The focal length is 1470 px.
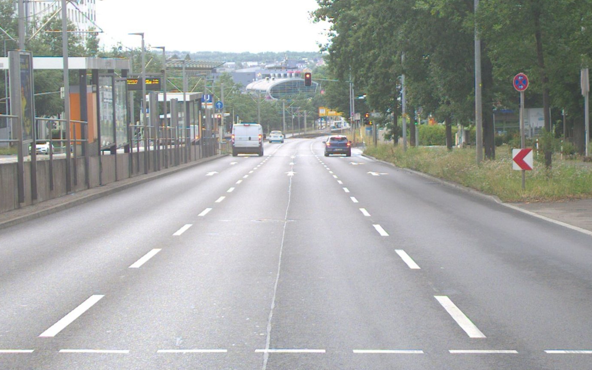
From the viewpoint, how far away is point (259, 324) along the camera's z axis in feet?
40.5

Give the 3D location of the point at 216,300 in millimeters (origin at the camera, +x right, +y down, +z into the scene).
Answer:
(-748, 1088, 13923)

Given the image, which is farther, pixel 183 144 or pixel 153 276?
pixel 183 144

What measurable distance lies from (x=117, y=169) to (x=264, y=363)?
32.8 meters

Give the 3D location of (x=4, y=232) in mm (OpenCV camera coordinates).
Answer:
(-4701, 757, 23752)

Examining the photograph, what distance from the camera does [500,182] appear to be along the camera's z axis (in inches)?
1449

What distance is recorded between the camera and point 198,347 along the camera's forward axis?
1091 centimetres

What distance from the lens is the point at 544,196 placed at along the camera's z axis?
34.3 metres

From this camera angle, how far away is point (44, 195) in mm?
30764

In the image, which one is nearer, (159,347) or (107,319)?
(159,347)

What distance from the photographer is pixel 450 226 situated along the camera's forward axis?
25568 millimetres

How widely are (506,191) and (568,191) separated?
1.68 m

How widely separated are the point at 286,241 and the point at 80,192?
14555 millimetres

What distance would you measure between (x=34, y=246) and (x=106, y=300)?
23.1 feet

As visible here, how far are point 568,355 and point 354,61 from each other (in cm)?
6919

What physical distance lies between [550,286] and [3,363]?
724 centimetres

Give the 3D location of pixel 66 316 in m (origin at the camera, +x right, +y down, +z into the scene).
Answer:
(-1.99, 1.13, 12.82)

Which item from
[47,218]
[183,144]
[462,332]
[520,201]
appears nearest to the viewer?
[462,332]

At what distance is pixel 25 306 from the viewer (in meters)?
13.5

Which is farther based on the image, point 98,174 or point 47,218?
point 98,174

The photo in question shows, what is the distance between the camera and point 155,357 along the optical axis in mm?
10296

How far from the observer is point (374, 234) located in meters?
23.8

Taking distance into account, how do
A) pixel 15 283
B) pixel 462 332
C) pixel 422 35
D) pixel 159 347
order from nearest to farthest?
pixel 159 347 < pixel 462 332 < pixel 15 283 < pixel 422 35
